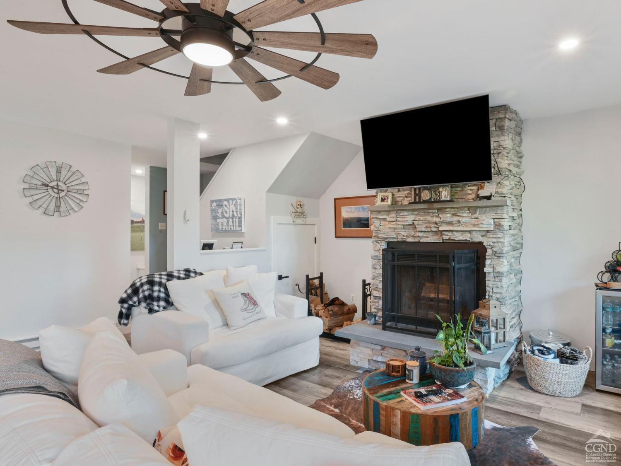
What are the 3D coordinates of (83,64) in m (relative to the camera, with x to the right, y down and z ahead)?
(-1.54, -1.15, 2.51)

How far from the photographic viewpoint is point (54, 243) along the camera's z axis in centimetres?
412

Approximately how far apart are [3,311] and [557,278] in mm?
5488

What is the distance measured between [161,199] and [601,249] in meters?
5.80

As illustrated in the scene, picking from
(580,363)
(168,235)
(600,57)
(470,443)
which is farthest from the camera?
(168,235)

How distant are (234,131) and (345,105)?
1.46 meters

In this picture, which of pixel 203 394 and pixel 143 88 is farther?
pixel 143 88

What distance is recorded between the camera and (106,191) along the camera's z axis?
4.57m

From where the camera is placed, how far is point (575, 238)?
3.44 m

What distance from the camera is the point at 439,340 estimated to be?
2.15 metres

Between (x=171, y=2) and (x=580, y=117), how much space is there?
3.65 meters

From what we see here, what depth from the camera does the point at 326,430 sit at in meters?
1.53

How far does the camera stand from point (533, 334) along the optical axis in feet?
11.2

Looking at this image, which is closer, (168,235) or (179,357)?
(179,357)

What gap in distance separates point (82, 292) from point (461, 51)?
454 cm

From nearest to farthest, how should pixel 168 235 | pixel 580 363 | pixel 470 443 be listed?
pixel 470 443 < pixel 580 363 < pixel 168 235

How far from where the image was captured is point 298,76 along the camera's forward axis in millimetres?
1968

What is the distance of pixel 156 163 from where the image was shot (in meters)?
5.86

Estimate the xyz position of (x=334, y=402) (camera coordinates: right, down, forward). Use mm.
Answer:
(180, 1257, 2748)

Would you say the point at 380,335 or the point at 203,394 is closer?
the point at 203,394

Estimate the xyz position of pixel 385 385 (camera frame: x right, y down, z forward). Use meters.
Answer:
(0.43, 0.88, 2.12)

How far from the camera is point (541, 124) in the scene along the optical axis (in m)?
3.61

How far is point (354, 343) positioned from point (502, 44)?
8.67 feet
